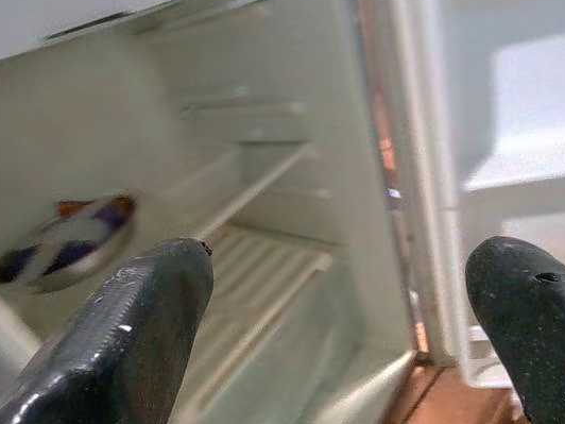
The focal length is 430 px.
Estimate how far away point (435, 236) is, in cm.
47.0
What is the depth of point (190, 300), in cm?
8.6
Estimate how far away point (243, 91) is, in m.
0.560
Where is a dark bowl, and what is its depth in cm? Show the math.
Position in the image: (65, 239)
Edges: (26, 286), (125, 194)
Span in pixels = √((125 - 26)² + (286 - 194)²) = 135 px
True span ≈ 13.2 cm
Depth = focal length × true span / span in pixels = 430 × 13.2 / 135 = 42.0 cm
